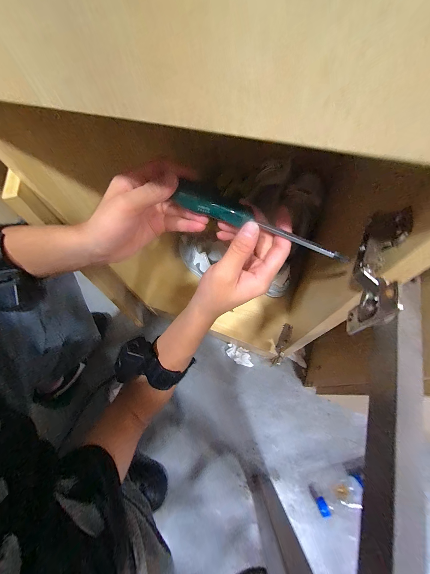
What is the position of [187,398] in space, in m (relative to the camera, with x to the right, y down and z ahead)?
(-0.077, 0.308, 0.573)

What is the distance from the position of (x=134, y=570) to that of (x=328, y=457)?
1.608ft

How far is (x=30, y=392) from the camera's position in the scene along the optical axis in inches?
17.20

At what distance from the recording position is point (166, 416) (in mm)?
552

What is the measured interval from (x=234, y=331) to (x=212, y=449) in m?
0.294

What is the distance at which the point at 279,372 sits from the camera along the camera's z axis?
0.592m

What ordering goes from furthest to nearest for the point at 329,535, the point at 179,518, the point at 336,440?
1. the point at 336,440
2. the point at 179,518
3. the point at 329,535

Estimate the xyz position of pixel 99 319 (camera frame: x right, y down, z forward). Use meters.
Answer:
(-0.367, 0.103, 0.663)

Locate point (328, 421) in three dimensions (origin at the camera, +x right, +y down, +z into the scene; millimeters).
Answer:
(288, 341, 529)

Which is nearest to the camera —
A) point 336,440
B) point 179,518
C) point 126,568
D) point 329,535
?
point 126,568

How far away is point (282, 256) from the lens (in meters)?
0.212

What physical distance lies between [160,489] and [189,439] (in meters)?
0.107

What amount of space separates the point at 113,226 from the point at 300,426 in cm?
62.1

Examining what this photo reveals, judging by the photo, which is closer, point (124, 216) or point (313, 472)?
point (124, 216)

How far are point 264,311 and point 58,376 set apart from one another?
539mm

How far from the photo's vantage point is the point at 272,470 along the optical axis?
1.636ft

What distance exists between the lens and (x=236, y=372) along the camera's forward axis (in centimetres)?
59.6

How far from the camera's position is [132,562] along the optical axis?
0.625 feet

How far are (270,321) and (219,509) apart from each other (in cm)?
44.0

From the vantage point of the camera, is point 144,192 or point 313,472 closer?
point 144,192

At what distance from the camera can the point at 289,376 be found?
58.3 centimetres

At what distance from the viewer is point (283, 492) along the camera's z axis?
47.7 cm

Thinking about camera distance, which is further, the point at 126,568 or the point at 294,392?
the point at 294,392
